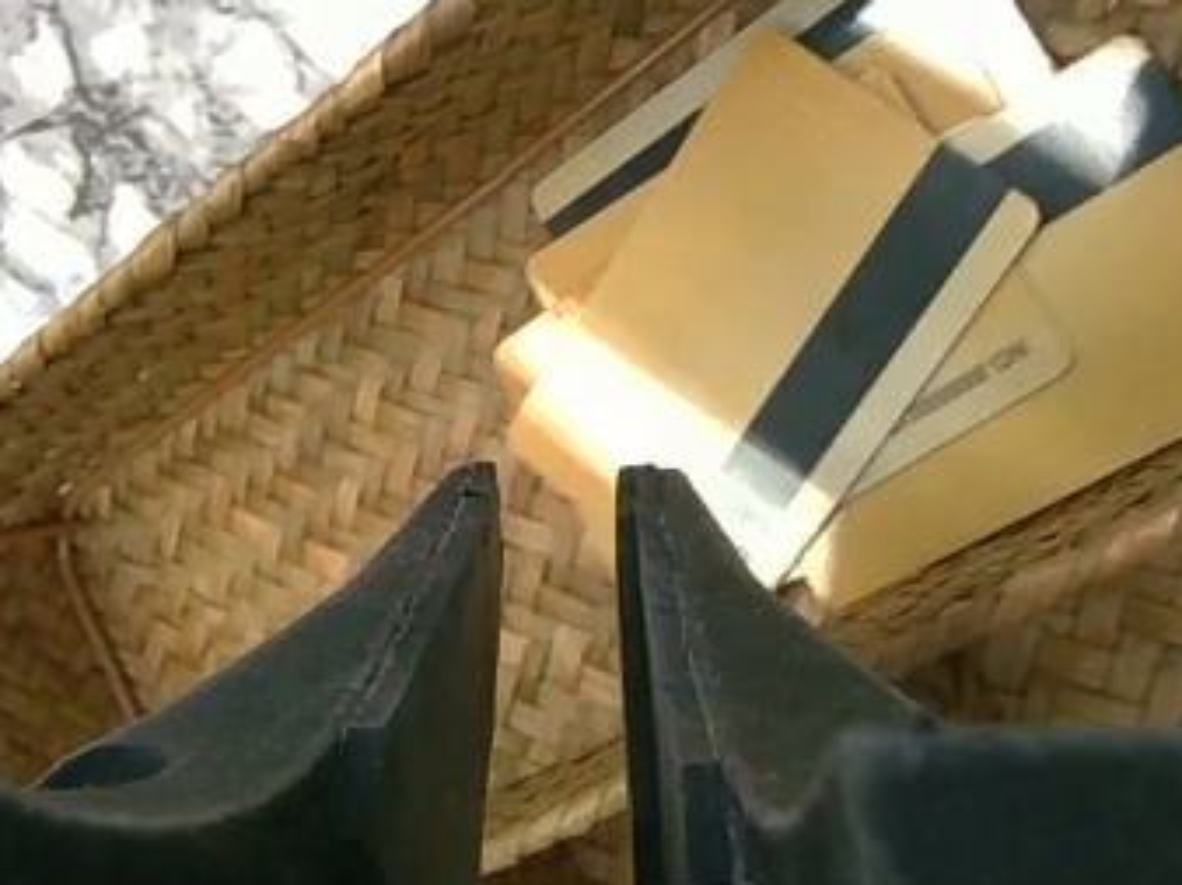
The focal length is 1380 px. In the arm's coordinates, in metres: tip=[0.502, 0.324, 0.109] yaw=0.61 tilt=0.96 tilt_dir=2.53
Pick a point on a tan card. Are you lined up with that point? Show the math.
Tan card: pixel (813, 253)
Going straight down, the gripper lands at: (801, 441)
Offset right in the picture: about 0.003 m
Offset up in the picture: about 0.029 m
Picture right, in the arm's axes = (cos(yaw), sin(yaw)) = (cos(0.61), sin(0.61)) = (0.820, 0.573)
Picture up, in the arm's axes = (-sin(yaw), cos(yaw)) = (-0.573, 0.820)
Move = offset right * picture right + offset up * picture up = 0.003 * (0.820, 0.573) + 0.029 * (-0.573, 0.820) = (-0.014, 0.025) m
Goal = tip + move = (0.502, 0.324) + (-0.014, 0.025) = (0.488, 0.349) m
Distance to move = sqrt((-0.014)^2 + 0.025^2) = 0.029 m
Lined up (within 0.02 m)? 0.029 >= 0.02, so no
